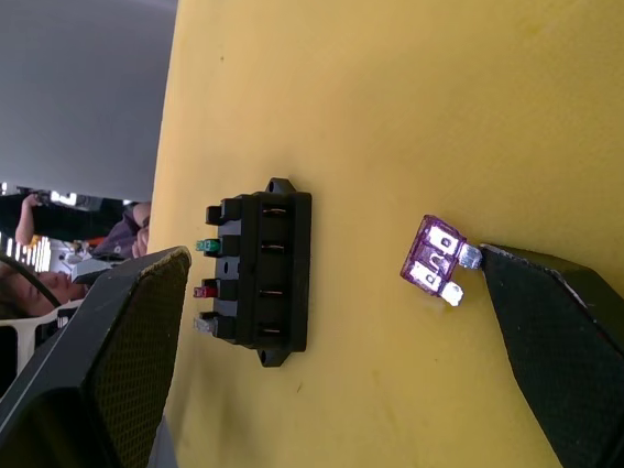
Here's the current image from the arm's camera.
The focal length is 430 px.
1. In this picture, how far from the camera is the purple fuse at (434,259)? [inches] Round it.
4
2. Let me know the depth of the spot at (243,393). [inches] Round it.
9
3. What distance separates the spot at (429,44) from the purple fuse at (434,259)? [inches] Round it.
2
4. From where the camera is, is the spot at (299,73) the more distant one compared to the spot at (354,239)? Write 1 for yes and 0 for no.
1
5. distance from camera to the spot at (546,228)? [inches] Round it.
3
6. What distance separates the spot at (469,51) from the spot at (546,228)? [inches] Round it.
2
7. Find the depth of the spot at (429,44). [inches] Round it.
5
